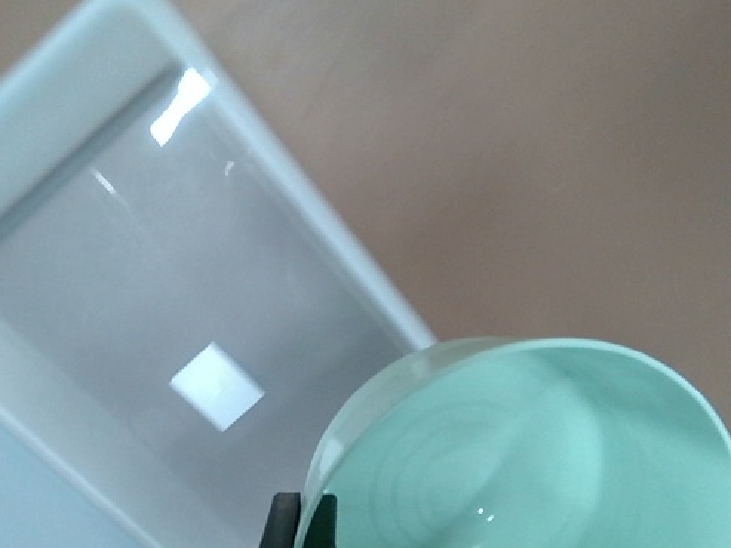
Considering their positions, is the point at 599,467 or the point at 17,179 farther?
the point at 17,179

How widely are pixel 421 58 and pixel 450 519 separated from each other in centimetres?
23.8

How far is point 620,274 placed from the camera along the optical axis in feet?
1.19

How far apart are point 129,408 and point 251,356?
0.263 ft

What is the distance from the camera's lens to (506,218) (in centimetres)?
34.5

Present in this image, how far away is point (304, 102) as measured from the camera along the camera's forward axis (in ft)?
1.03

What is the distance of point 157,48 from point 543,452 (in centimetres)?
23.5

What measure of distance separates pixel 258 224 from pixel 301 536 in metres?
0.22

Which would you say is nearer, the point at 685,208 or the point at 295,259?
the point at 295,259

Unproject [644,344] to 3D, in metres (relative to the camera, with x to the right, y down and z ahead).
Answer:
(0.180, 0.046, 0.377)

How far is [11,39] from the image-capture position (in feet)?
0.95

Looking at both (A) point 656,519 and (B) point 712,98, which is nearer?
(A) point 656,519

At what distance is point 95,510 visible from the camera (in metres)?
0.34

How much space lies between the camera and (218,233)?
1.048 feet

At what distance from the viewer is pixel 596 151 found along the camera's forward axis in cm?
34.5

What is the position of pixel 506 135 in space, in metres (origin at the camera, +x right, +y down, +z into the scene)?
(0.080, -0.078, 0.335)

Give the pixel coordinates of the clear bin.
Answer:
[68,333]

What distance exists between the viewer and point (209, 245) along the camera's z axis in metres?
0.32
